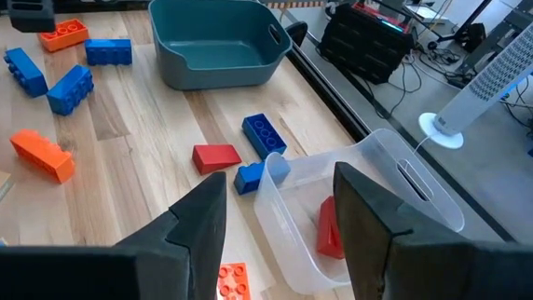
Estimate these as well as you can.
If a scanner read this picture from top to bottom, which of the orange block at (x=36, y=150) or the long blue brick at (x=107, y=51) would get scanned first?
the long blue brick
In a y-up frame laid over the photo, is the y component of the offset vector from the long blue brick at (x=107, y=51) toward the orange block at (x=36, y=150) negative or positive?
negative
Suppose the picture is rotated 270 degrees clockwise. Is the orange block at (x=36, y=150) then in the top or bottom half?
bottom
